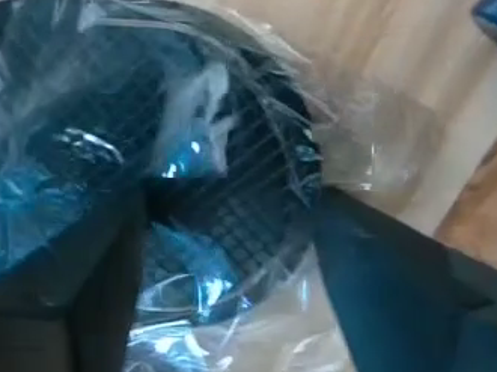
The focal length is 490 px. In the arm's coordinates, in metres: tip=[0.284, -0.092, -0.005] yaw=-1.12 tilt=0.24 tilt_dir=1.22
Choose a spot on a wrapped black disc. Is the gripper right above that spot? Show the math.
Wrapped black disc: pixel (106, 139)
Spot straight below the gripper: (227, 213)
Gap right in the picture: about -0.022 m
Gap up in the picture: about 0.018 m
Picture right, in the arm's axes = (cos(yaw), sin(yaw)) = (cos(-1.12), sin(-1.12)) = (0.436, -0.900)
Picture up, in the arm's axes = (-sin(yaw), cos(yaw)) = (0.900, 0.436)
Move = gap right * picture right + gap up * picture up = -0.022 * (0.436, -0.900) + 0.018 * (0.900, 0.436) = (0.007, 0.028) m
New position = tip + move = (0.284, -0.092) + (0.007, 0.028) = (0.291, -0.064) m
Distance to move = sqrt(0.007^2 + 0.028^2) = 0.029 m
Lined up (within 0.02 m)? 0.029 >= 0.02, so no
